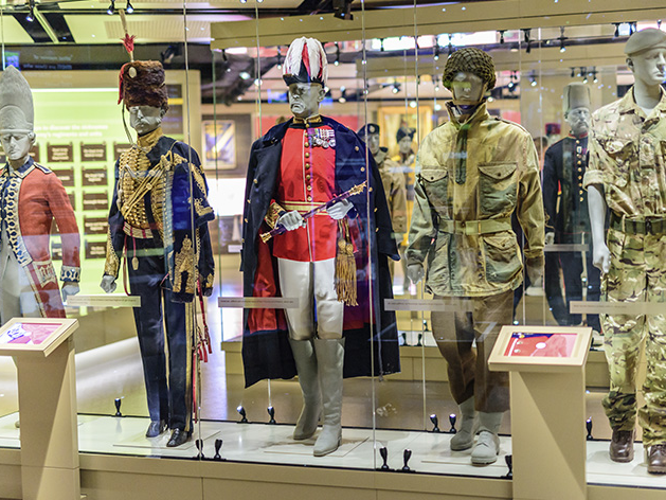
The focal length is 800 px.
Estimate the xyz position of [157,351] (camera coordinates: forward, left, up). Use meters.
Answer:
(3.90, 0.85, -0.49)

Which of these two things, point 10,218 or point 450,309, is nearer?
point 450,309

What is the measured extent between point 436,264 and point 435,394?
601 millimetres

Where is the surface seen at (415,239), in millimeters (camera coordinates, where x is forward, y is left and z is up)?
(3440, -355, 43)

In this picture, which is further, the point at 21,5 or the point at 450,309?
the point at 21,5

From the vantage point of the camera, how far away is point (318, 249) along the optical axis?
3.61 meters

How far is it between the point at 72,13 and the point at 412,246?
210 cm

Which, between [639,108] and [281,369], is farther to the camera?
[281,369]

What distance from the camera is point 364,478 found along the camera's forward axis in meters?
3.44

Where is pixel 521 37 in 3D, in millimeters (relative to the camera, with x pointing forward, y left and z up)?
(3384, -799, 900)

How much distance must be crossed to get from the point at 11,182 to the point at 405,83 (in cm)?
208

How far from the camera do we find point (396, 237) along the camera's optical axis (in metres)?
3.55

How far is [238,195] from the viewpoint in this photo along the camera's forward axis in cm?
376

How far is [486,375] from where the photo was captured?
3395 millimetres

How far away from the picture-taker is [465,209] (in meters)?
3.34

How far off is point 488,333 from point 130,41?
2.19m

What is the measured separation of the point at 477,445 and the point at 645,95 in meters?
1.58

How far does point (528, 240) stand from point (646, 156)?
0.56 metres

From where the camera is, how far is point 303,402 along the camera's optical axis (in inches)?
148

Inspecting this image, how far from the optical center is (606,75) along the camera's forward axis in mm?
3236

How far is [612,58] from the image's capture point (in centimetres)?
322
